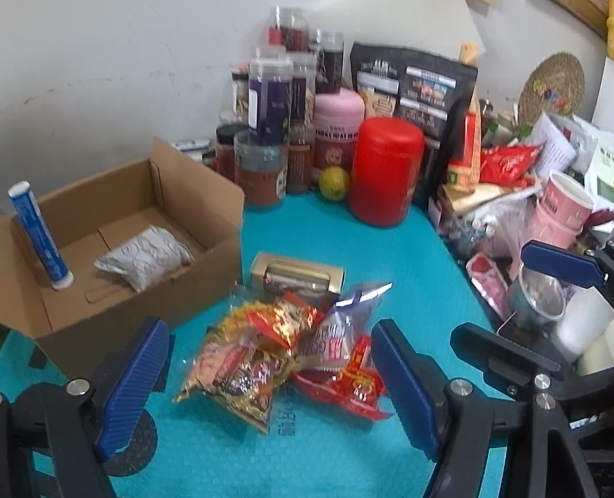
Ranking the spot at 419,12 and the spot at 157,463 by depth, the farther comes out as the spot at 419,12.
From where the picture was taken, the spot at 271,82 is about 37 cm away.
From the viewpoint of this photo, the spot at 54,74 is 43 cm away.
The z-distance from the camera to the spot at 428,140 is 47 cm.
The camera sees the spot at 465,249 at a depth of 47 cm.
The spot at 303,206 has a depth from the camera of 53 cm.
